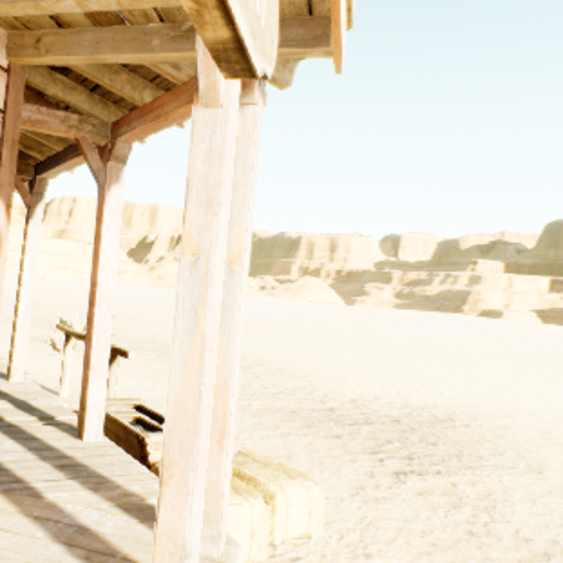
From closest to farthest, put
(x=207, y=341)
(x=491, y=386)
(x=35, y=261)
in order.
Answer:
(x=207, y=341)
(x=35, y=261)
(x=491, y=386)

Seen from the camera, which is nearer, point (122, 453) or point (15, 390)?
point (122, 453)

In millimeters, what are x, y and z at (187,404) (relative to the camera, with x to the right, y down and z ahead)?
(-427, 531, 2508)

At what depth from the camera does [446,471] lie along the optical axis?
7.25m

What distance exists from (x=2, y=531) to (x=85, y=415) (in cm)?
183

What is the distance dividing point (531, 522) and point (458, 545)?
3.95ft

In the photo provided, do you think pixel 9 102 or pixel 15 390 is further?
pixel 15 390

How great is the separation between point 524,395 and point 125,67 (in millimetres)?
13259

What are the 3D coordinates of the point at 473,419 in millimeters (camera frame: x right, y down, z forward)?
(3125, 2329, 10930)

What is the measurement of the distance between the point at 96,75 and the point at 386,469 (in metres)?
5.26

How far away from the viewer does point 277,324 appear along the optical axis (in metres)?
33.2

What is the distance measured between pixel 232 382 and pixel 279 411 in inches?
251

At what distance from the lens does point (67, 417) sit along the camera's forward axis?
556cm

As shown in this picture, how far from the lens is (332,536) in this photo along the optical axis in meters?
4.81

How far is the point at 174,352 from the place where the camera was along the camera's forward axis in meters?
2.52

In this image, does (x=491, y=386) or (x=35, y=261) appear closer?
(x=35, y=261)

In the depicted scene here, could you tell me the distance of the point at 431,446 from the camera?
8435 mm

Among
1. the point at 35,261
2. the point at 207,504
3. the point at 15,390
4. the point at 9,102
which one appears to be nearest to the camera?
the point at 207,504

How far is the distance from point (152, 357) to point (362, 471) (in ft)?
26.7

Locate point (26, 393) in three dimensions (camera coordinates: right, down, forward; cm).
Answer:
(-297, 130, 632)

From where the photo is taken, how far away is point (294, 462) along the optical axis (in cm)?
669

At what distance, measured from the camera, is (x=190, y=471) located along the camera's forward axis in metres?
2.50

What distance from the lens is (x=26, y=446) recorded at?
4476 millimetres
